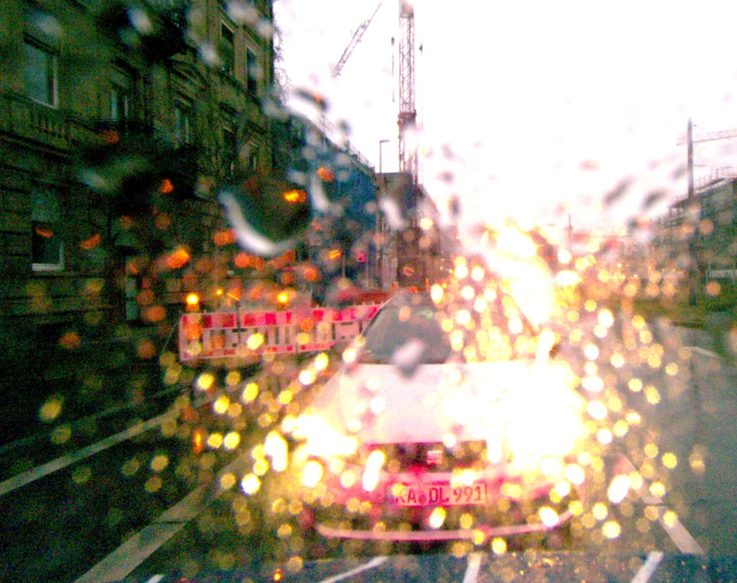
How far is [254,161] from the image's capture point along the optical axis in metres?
24.2

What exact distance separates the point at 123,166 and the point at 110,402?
734cm

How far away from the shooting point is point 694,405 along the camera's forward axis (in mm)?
5906

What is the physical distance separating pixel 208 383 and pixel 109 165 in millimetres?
6655

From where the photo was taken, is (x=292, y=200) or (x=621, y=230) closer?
(x=292, y=200)

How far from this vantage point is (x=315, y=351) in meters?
11.7

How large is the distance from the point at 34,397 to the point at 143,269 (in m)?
8.67

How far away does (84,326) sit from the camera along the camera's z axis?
14070 mm

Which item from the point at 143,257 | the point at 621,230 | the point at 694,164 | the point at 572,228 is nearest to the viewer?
the point at 143,257

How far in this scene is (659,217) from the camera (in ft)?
95.5

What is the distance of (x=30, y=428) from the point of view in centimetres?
750

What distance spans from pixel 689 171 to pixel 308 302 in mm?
19889

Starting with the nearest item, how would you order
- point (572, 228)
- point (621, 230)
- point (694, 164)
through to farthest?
point (694, 164), point (621, 230), point (572, 228)

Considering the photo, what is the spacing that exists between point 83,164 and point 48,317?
3.63 metres

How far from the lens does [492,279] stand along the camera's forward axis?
18548 mm

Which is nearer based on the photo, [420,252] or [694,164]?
[694,164]

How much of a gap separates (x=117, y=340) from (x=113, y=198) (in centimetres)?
359

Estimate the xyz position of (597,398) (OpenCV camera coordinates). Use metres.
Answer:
(3.10, 1.43, 6.63)

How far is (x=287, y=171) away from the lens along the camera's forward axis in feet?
81.9

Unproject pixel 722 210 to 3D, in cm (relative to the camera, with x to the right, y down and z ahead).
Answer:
(1507, -346, 1987)

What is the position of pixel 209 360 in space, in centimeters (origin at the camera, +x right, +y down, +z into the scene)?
(-288, 134, 1128)

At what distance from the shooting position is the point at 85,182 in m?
14.2

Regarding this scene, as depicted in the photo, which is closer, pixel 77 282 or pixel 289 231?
pixel 77 282
